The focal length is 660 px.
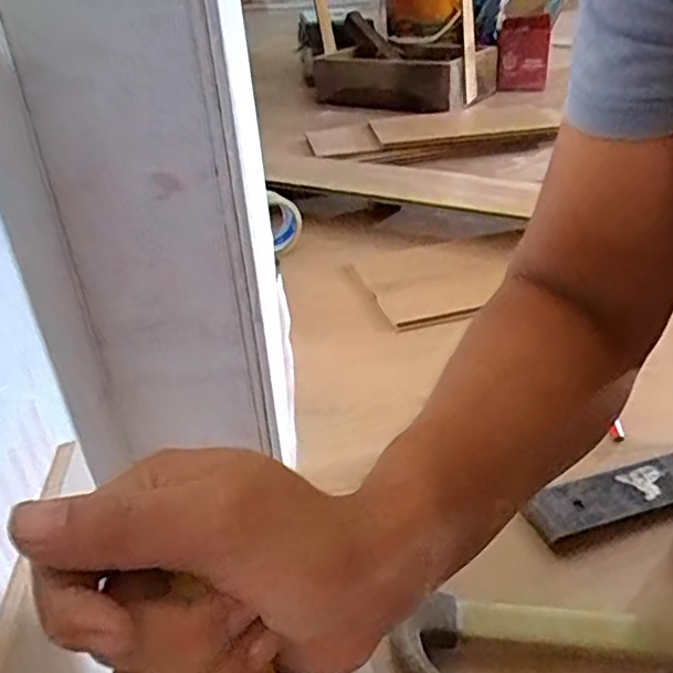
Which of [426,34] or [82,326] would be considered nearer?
[82,326]

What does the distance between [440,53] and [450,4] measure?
0.18m

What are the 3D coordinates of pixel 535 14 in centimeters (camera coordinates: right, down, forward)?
(48.5, -78.5, 159.0)

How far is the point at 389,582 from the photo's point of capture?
0.769 ft

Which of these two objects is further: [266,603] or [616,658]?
[616,658]

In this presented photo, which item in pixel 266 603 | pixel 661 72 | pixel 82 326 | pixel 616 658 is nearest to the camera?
pixel 266 603

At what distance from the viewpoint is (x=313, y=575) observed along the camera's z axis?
0.693 ft

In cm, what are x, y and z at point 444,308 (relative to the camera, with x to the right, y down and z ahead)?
(13.4, -3.4, 81.2)

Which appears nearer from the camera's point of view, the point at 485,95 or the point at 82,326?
the point at 82,326

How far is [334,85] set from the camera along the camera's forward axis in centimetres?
156.2

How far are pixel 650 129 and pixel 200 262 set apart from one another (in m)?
0.24

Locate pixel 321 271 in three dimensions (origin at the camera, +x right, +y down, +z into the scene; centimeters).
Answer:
(-2.2, -9.3, 93.7)

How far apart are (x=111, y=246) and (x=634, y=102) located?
0.27m

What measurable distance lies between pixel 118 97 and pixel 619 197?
0.27 metres

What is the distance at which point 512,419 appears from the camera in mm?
318

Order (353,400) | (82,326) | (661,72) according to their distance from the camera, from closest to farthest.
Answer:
1. (661,72)
2. (82,326)
3. (353,400)

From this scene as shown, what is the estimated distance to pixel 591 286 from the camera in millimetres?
370

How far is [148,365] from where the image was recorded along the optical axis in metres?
0.40

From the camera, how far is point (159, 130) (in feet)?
1.09

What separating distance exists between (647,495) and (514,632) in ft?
0.58

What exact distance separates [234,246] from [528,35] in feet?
4.94

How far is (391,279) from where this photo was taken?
90.0cm

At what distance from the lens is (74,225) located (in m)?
0.35
